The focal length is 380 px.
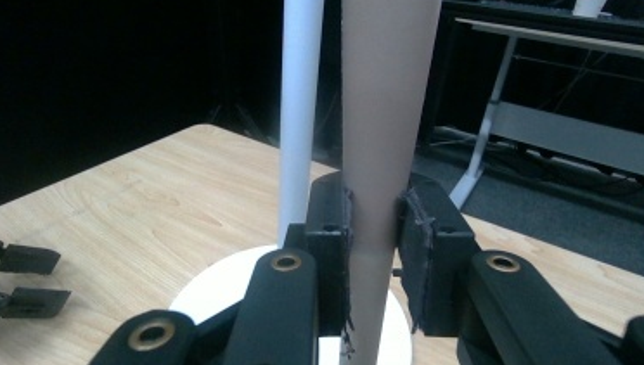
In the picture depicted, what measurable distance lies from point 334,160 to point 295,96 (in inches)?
65.84

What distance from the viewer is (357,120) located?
0.081 metres

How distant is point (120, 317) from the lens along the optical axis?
33.6cm

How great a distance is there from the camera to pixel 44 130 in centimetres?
129.5

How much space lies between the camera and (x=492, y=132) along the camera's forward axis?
1.667 m

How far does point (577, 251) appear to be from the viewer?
139.1 centimetres

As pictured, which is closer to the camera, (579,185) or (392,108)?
(392,108)

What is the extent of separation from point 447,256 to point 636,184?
2369 millimetres

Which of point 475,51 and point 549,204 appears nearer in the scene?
point 549,204

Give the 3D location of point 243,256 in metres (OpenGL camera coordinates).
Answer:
(-0.081, -0.077, -0.389)

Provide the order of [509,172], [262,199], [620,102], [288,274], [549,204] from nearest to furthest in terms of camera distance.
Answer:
[288,274] → [262,199] → [620,102] → [549,204] → [509,172]

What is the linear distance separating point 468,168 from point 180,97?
1.374m

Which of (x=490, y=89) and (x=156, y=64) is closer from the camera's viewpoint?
(x=156, y=64)

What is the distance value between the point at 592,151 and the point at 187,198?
1.581 m

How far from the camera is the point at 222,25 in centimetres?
139.9

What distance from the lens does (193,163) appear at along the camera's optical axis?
56.8cm

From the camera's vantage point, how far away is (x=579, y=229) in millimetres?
1511

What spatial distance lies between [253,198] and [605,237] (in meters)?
1.579

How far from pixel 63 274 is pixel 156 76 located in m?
1.394

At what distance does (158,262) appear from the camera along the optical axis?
395 millimetres

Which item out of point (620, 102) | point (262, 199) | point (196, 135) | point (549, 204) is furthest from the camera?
point (549, 204)

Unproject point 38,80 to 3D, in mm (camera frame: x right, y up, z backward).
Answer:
(-907, 328, -1237)

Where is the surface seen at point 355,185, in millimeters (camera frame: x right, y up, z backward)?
(8, -1, -89)
